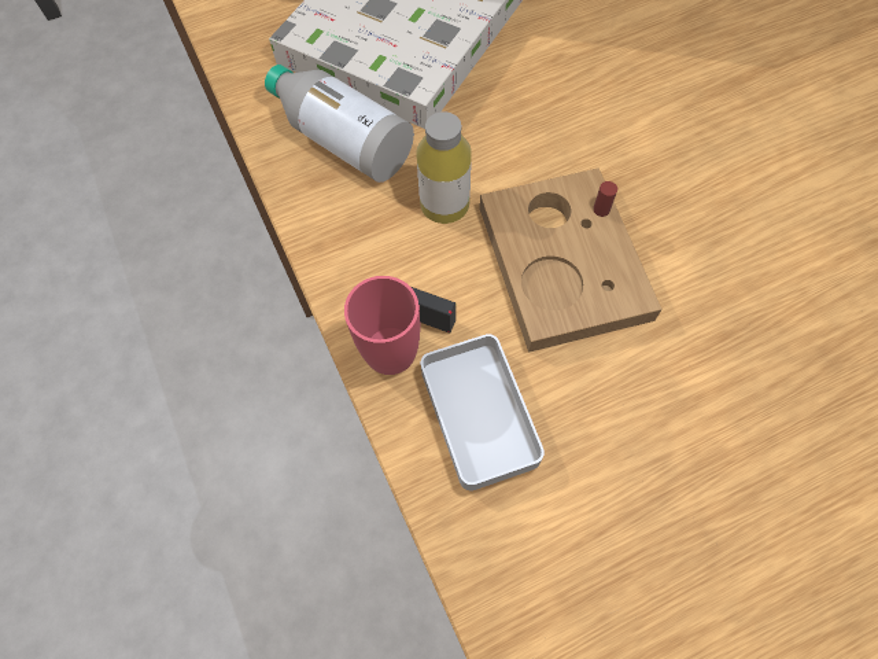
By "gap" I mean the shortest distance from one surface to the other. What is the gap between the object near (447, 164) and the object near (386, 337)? 110 millimeters
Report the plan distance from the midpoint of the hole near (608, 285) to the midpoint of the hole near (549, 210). 92 millimeters
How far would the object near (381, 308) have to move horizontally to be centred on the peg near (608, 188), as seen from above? 232 millimeters
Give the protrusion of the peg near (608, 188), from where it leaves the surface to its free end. 32 millimeters
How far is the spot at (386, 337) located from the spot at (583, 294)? 176 millimeters
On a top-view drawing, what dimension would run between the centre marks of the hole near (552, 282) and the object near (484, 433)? 130 millimeters
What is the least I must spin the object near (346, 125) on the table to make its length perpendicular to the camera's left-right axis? 49 deg
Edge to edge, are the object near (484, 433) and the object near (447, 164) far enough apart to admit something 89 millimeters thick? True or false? true
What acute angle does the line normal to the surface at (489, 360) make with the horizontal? 89 deg
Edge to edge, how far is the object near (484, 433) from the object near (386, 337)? 7 millimeters
